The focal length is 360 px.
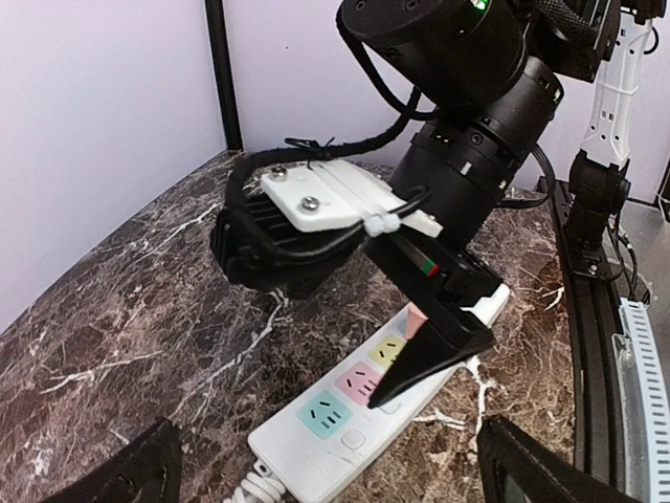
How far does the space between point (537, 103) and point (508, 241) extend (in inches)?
14.68

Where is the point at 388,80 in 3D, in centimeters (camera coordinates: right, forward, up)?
(12.5, 65.5, 34.5)

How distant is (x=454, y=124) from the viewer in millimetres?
159

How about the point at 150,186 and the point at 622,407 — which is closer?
the point at 622,407

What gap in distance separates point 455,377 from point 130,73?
2.318ft

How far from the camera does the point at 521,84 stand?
0.14 meters

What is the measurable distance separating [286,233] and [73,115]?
57.1cm

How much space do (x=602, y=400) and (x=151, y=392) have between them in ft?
1.49

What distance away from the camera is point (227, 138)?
2.832 feet

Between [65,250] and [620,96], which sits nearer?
[620,96]

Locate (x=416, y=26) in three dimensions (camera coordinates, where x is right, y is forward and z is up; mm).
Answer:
(29, 96, 72)

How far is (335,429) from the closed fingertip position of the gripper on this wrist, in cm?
18.2

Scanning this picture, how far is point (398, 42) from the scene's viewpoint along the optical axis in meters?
0.10

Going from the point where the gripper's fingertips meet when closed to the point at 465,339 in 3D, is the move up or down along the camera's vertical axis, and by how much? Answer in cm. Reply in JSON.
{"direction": "up", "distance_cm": 1.8}

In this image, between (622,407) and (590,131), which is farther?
(590,131)

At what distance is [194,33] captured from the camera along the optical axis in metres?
0.66

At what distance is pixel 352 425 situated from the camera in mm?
257

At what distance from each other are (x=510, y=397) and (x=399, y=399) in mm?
116

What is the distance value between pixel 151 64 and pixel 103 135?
0.18 metres

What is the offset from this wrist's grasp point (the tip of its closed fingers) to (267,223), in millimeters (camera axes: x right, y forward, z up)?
(-23, 31, 64)

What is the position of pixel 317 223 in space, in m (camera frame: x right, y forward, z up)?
(-0.003, 0.123, 0.010)

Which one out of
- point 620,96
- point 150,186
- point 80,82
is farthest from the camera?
point 150,186

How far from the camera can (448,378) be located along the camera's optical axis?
30.4cm

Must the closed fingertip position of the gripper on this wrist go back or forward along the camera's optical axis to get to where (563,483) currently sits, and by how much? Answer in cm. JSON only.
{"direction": "back", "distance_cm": 3.9}

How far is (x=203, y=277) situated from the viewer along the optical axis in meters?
0.45

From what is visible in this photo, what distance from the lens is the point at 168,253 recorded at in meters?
0.50

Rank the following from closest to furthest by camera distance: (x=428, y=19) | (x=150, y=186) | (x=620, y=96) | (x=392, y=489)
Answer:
(x=428, y=19) < (x=392, y=489) < (x=620, y=96) < (x=150, y=186)
